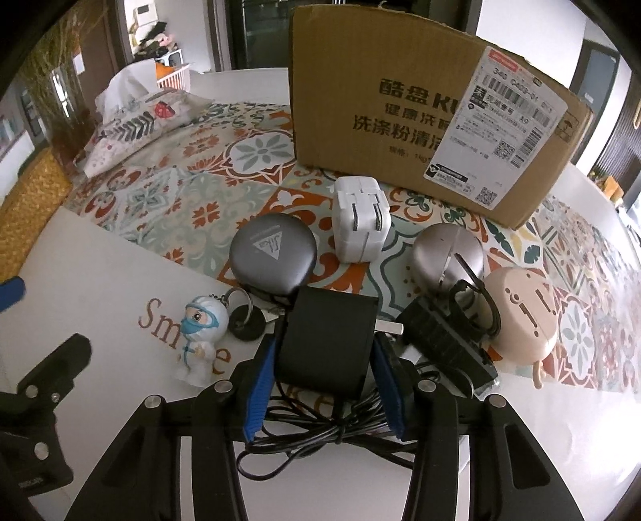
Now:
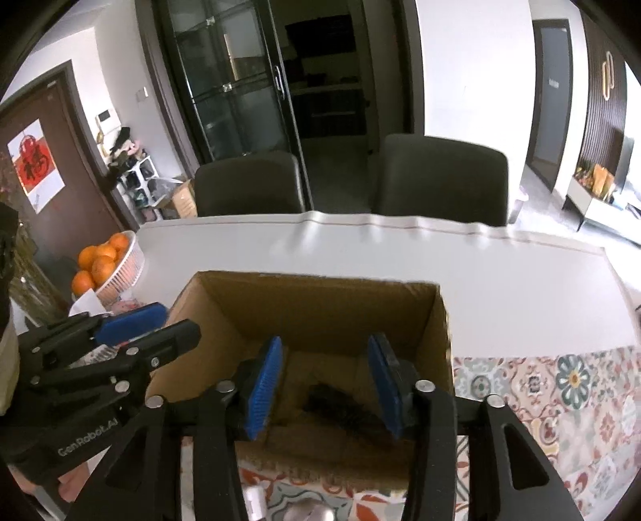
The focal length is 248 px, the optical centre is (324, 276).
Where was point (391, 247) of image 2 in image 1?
hidden
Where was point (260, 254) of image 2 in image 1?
hidden
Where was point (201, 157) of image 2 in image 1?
[235, 57]
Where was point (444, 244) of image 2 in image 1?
hidden
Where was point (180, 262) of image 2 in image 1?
[238, 84]
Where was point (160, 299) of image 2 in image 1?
[214, 100]
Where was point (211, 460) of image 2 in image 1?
on the gripper
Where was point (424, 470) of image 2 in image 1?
on the gripper
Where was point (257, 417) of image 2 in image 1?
on the gripper
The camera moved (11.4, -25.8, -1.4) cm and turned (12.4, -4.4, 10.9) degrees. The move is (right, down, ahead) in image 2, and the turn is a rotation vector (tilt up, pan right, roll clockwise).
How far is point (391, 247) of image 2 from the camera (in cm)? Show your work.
Match in image 1: hidden, so can't triangulate
Depth by eye ≈ 44.0 cm
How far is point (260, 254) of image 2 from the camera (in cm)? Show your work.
Match in image 1: hidden, so can't triangulate
Depth by eye ≈ 47.9 cm
